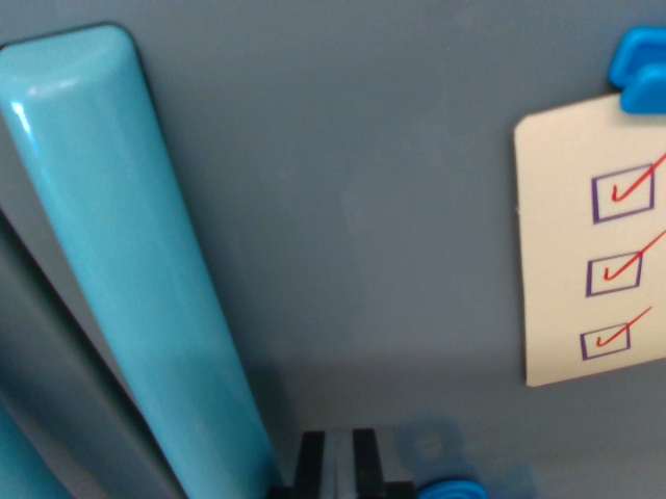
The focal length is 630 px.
Figure out whether point (488,412) or point (574,97) is nearer the camera. Tell me briefly. -> Closer: point (574,97)
I'd like the distance from the camera to point (328,84). Measure in cm. A rough figure will do. Tell me briefly. -> It's about 11 cm away.
Range to the blue clip @ (640,67)? Measure in cm. A rough figure will do. Tell me briefly. -> I'd estimate 11 cm.
